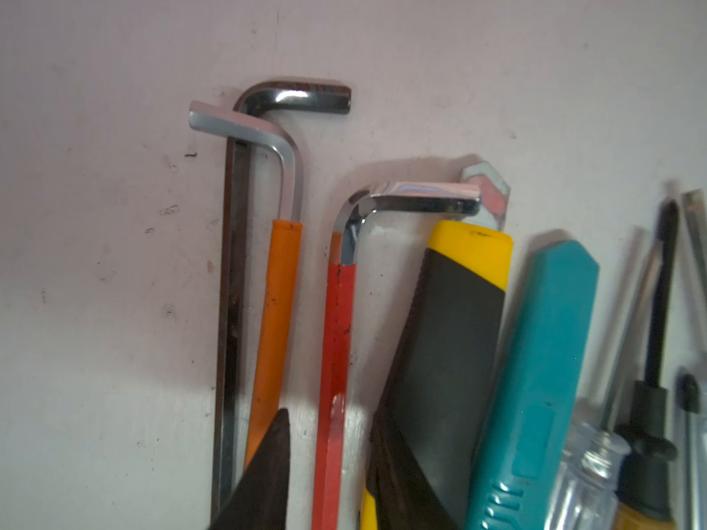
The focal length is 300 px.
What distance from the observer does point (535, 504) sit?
0.117 meters

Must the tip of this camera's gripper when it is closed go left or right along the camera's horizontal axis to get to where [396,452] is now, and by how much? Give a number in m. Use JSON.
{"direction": "right", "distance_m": 0.019}

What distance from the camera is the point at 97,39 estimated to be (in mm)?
107

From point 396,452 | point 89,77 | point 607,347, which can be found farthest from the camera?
point 607,347

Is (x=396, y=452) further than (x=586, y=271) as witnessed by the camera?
No

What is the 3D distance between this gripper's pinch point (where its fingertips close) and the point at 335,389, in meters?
0.020

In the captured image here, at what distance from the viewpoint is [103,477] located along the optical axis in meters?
0.121

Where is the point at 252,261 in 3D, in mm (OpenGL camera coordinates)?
(-42, 2, -117)

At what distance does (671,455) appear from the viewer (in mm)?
119

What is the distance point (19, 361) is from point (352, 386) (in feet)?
0.468

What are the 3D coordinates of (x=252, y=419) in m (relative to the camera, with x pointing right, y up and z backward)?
(-0.040, -0.056, -0.113)

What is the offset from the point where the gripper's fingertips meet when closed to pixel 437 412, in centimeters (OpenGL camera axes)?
(3.9, 0.0, -1.6)

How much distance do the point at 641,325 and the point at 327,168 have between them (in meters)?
0.137

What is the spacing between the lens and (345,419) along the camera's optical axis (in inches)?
4.91

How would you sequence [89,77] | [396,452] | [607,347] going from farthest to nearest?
[607,347]
[89,77]
[396,452]

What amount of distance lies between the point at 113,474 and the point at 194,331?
0.070 m

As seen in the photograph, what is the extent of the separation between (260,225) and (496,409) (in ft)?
0.370

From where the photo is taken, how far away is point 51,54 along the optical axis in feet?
0.349

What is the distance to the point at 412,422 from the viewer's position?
110mm

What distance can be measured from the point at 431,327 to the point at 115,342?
0.128 m

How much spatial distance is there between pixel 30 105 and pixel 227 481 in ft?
0.537

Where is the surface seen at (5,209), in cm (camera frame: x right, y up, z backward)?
(-14.4, 2.2, -11.0)

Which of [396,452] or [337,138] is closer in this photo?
[396,452]

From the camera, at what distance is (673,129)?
0.123 m

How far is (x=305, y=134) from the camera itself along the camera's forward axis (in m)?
0.115

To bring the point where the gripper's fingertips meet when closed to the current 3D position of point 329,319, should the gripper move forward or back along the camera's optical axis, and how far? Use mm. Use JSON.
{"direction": "forward", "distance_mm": 19}

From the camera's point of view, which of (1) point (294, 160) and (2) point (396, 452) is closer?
(2) point (396, 452)
